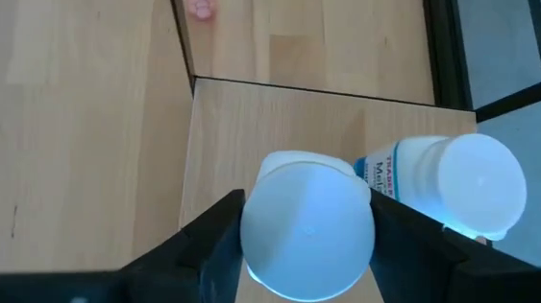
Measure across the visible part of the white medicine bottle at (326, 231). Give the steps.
Real span ≈ 3.8 cm
Endpoints: (243, 211), (374, 244)
Span in pixels = √((374 − 243)² + (244 − 211)²) = 135 px
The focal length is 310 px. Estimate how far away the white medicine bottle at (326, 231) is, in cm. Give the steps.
Distance from the camera = focal length × real span / span in pixels = 310 × 3.8 / 135 = 8.7 cm
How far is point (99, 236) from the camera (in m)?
0.204
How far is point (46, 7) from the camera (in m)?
0.232
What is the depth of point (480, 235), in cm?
10.9
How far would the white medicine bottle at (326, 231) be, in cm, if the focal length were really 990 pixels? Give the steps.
Distance from the camera = focal length × real span / span in pixels = 990 × 3.8 / 135 = 27.9 cm
